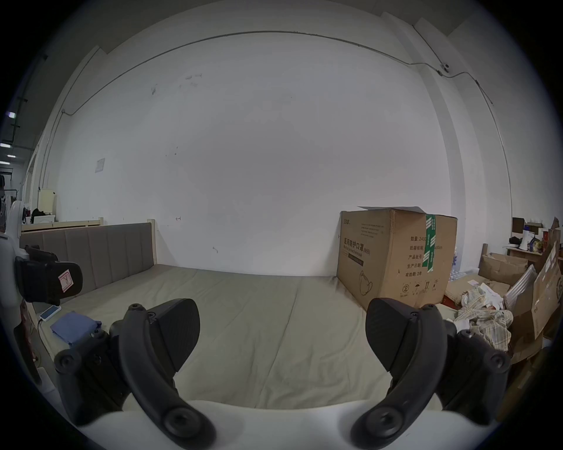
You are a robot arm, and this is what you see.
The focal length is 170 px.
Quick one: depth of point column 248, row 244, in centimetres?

The depth is 118.8 cm.

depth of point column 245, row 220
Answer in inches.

Point column 245, row 220 sits about 46.4 in away.

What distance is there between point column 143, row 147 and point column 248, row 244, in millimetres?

I'd say 1415 mm.

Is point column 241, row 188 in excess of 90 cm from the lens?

yes

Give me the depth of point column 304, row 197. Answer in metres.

It's 1.176 m away.

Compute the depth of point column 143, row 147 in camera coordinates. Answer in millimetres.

Roughly 1126 mm from the viewpoint.

